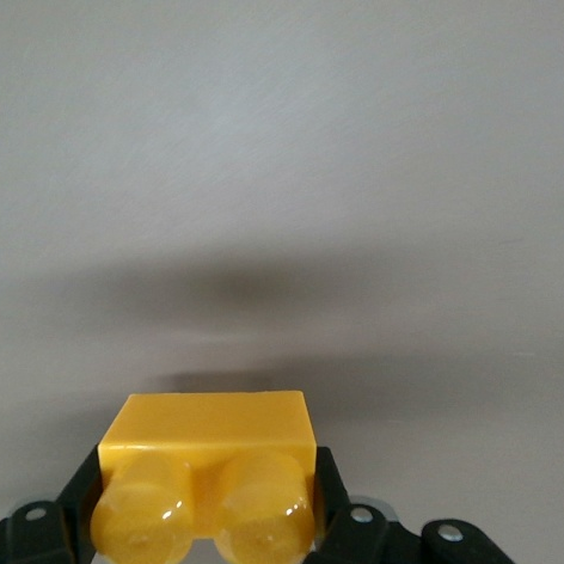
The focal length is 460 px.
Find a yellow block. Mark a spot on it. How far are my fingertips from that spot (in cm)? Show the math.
Where the fingertips would meet: at (212, 467), depth ≈ 16.4 cm
Yellow block: at (215, 465), depth ≈ 13.1 cm
Forward = object depth − fingertip depth = 13.1 − 16.4 = -3.3 cm
Right of the fingertips ≈ 0.3 cm
Down from the fingertips ≈ -1.3 cm
Total distance = √(forward² + right² + down²) = √((-3.3)² + 0.3² + (-1.3)²) = 3.6 cm
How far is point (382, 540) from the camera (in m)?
0.10
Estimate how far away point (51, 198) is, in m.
0.19
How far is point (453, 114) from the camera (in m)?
0.19
